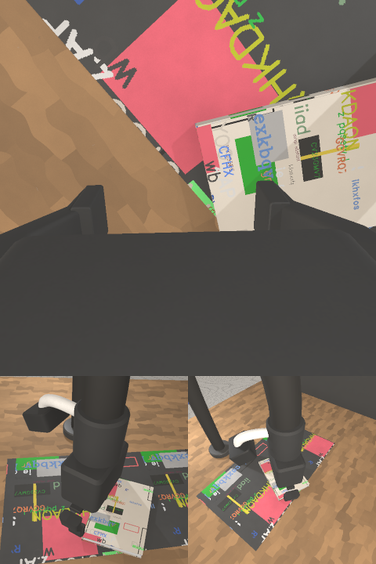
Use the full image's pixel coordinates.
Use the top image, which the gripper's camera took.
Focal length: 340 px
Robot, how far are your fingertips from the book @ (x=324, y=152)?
The fingertips are 16.4 centimeters from the book @ (x=324, y=152).

